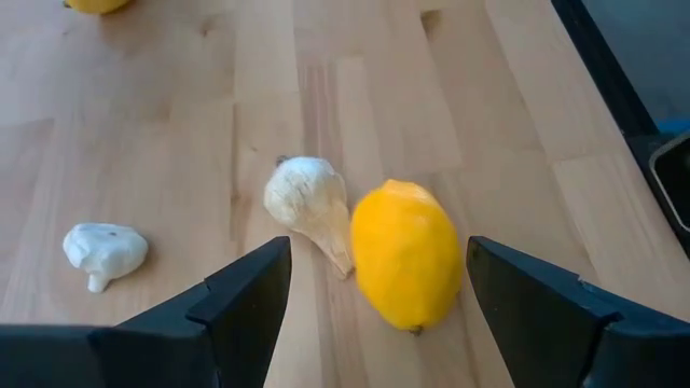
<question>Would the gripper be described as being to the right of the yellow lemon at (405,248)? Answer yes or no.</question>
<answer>no</answer>
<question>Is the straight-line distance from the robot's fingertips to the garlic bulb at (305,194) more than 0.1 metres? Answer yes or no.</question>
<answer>no</answer>
